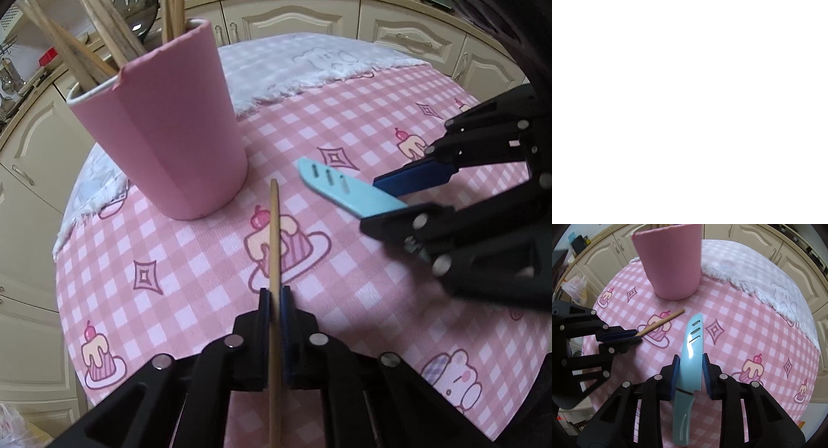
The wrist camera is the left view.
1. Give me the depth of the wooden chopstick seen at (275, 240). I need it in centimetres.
13.8
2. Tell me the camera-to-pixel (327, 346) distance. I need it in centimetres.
7.4
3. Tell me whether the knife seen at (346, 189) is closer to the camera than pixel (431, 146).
No
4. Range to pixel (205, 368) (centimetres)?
6.1
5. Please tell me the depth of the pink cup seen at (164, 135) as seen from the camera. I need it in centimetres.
8.8
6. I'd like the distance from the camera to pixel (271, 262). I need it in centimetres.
13.3
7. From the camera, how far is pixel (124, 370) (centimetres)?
10.8
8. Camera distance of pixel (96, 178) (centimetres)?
18.3
